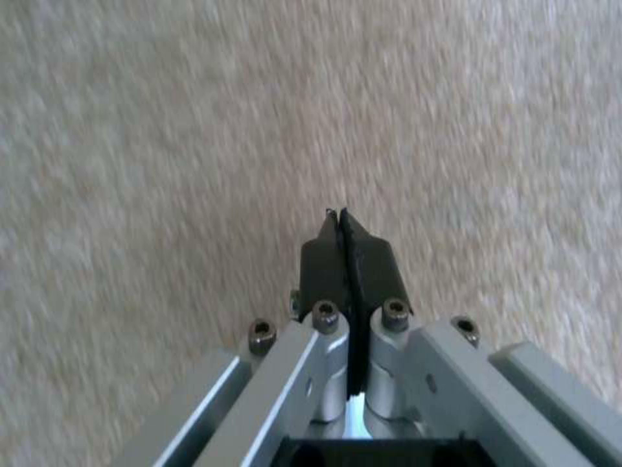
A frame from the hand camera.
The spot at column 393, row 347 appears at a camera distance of 0.089 meters.
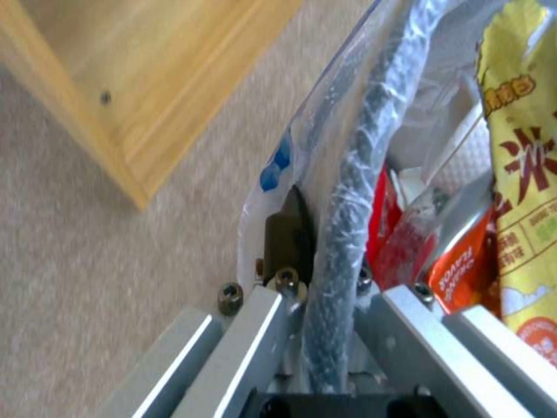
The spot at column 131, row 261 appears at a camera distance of 0.398 meters.
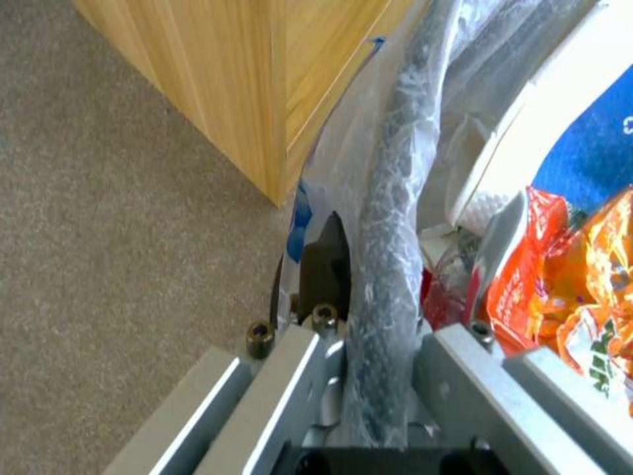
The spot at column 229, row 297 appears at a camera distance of 0.398 meters.
